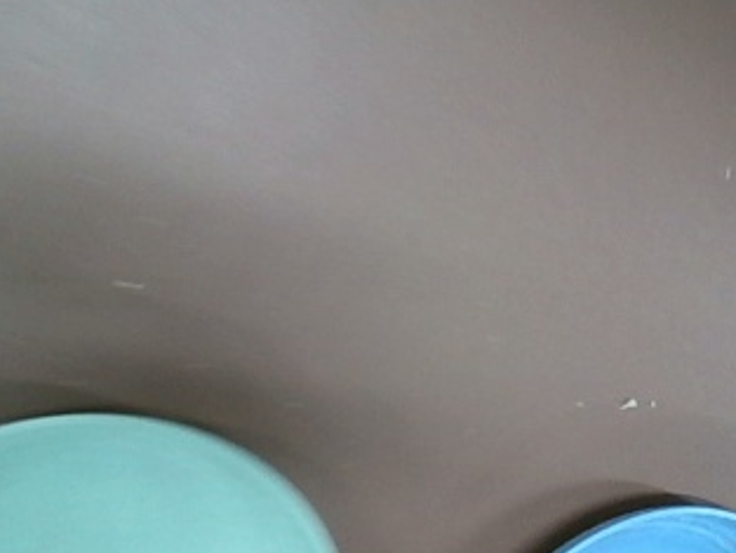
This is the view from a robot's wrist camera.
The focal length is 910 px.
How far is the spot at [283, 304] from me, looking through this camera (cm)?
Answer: 35.2 cm
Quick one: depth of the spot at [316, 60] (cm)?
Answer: 33.7 cm
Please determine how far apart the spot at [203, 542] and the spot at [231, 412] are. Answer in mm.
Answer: 50 mm
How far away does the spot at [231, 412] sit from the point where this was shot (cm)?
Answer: 35.5 cm
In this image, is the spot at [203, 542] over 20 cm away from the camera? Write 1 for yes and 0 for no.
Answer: 1
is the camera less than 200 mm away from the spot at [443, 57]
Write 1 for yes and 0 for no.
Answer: 0
